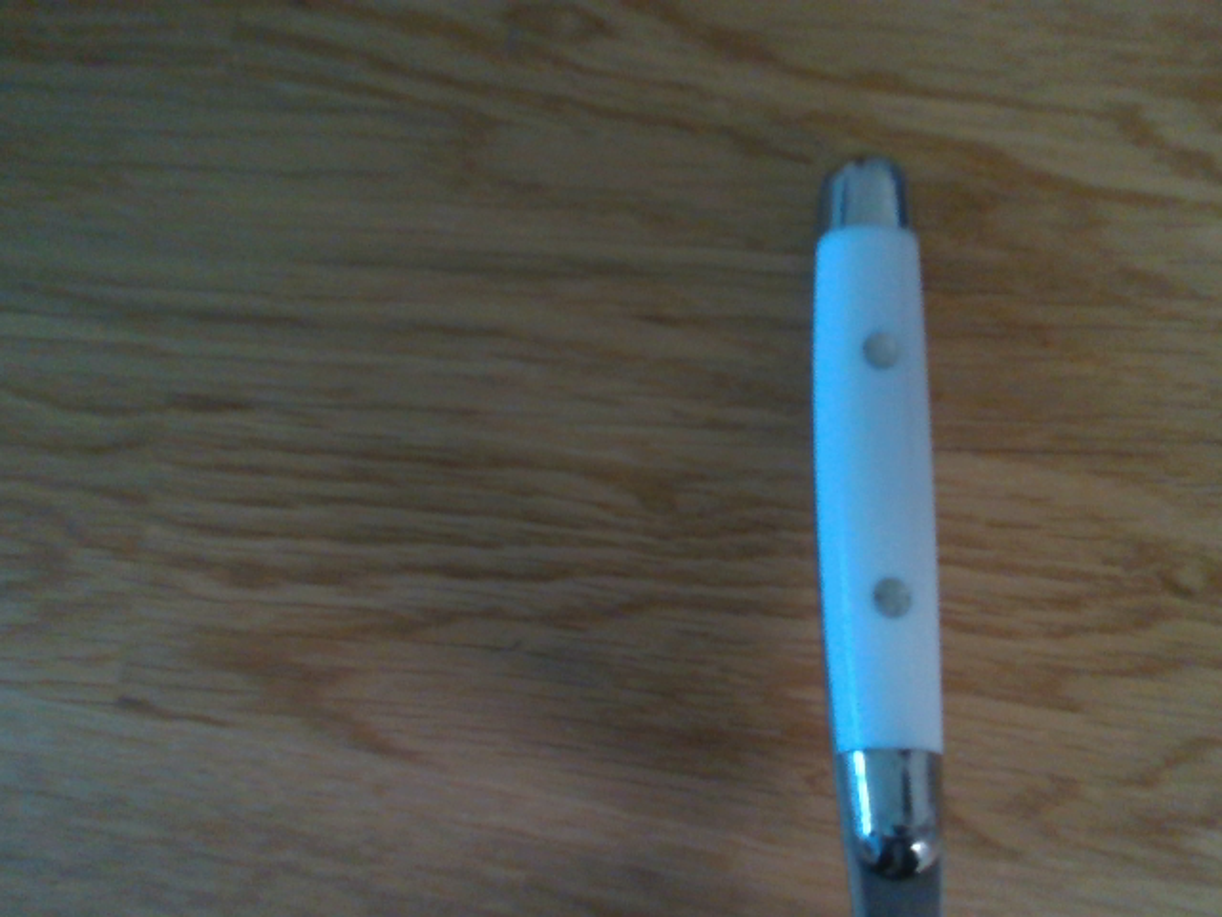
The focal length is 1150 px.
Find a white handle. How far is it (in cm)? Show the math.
Pixel: (871, 390)
Edge pixels: (862, 225), (886, 748)
Size in the image = sqrt((886 - 862)^2 + (748 - 225)^2) = 524 px
Physical size ≈ 7.1 cm
Distance = focal length * physical size / size in the image = 1150 * 7.1 / 524 = 15.6 cm
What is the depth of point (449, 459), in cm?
18.1
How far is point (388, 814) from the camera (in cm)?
17.8
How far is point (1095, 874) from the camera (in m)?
0.170
